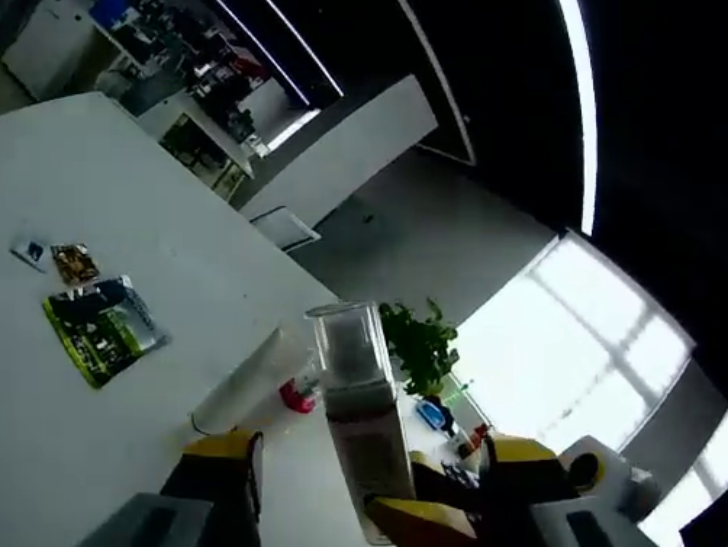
Input: Which of pixel (487, 263) and pixel (496, 450) is at the front, depth-wise?
Output: It's pixel (496, 450).
Input: How far off is pixel (569, 360) from whoever took this picture?
Output: Estimated at 2.0 meters.
Input: How far does pixel (412, 125) lie from the point of view of this shot?
Output: Roughly 3.0 meters from the viewpoint.
